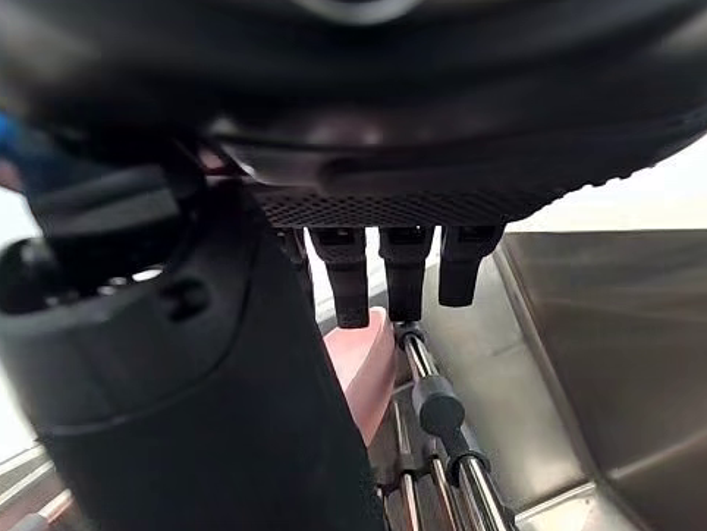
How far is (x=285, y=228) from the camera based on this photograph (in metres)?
0.108

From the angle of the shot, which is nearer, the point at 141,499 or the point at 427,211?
the point at 141,499

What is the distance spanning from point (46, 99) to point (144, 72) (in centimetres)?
1.2

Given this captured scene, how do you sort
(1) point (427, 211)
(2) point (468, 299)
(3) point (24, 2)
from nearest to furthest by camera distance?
(3) point (24, 2), (1) point (427, 211), (2) point (468, 299)

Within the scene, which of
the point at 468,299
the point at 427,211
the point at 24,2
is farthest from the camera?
the point at 468,299

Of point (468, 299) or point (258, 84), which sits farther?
point (468, 299)

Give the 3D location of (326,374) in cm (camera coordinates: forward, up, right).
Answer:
(6.3, -1.6, -0.4)

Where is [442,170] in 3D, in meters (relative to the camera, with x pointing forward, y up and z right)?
(0.064, 0.014, 0.013)

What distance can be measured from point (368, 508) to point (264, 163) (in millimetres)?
55

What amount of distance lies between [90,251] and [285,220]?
4.5 cm

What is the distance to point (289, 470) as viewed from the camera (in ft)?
0.183

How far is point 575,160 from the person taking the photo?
6.2cm

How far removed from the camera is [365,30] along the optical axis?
0.046 metres

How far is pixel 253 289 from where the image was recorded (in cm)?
5.4

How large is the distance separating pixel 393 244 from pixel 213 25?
99mm

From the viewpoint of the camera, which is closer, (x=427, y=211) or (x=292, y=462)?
(x=292, y=462)

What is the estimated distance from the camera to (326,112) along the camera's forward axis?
0.172ft

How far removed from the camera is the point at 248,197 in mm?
61

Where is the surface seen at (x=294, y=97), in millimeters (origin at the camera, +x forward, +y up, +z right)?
(51, 19, -7)

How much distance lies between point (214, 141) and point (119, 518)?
45 mm

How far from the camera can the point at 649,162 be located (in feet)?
0.204

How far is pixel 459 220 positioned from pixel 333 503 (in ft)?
0.194

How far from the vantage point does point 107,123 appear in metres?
0.054
